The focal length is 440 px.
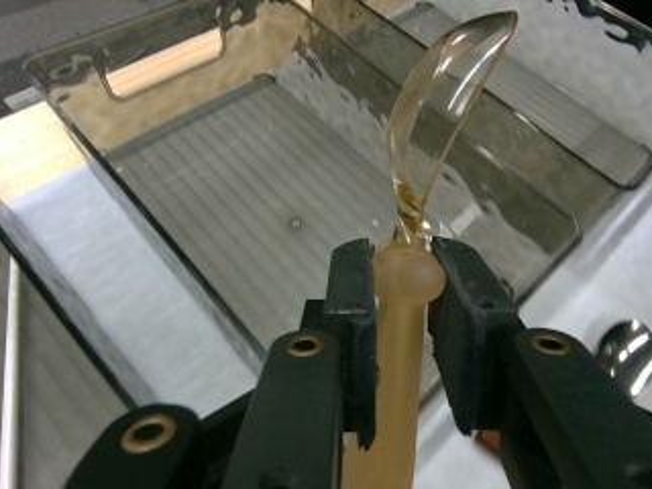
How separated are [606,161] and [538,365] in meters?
0.332

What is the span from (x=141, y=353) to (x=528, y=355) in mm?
223

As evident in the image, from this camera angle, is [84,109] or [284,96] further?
[284,96]

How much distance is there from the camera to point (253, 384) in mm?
237

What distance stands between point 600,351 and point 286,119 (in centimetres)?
26.1

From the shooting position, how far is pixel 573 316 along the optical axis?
0.261 metres

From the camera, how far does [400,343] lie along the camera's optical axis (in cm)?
9.1

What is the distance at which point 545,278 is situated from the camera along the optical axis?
0.616 feet

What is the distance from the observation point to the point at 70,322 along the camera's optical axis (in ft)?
0.562

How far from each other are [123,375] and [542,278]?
0.602ft

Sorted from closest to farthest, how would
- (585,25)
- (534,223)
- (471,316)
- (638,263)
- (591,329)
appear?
(471,316)
(534,223)
(591,329)
(638,263)
(585,25)

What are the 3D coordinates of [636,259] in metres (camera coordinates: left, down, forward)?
(-0.213, 0.010, 0.284)

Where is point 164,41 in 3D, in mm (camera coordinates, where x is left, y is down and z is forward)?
(101, -128, 287)

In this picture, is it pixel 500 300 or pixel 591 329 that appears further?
pixel 591 329

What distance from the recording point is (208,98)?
0.335 meters

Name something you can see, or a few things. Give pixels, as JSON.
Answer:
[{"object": "amber plastic spoon", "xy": [443, 113]}]

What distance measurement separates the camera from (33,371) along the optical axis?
235 millimetres

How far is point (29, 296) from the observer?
255 millimetres
